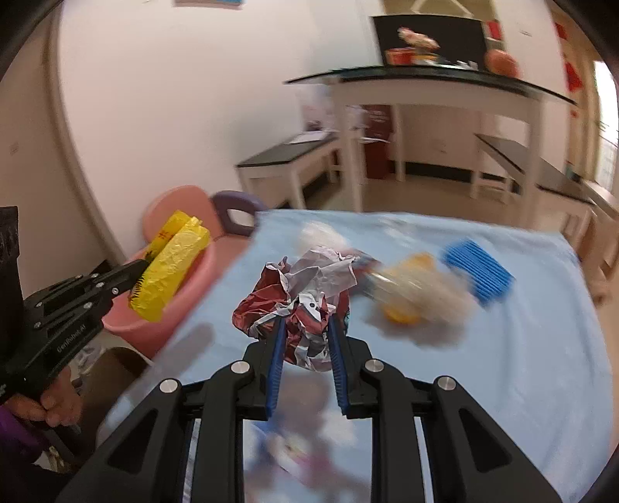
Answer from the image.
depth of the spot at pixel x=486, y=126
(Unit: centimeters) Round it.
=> It's about 105 centimeters away.
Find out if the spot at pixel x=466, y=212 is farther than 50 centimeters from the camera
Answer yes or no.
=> Yes
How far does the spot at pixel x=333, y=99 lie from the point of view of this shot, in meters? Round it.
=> 0.59 meters or so.
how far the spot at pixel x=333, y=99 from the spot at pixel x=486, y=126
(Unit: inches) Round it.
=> Roughly 50 inches in a straight line.
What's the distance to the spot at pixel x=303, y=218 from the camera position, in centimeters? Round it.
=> 38 centimeters from the camera.
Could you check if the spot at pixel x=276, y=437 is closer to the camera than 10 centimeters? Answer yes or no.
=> No
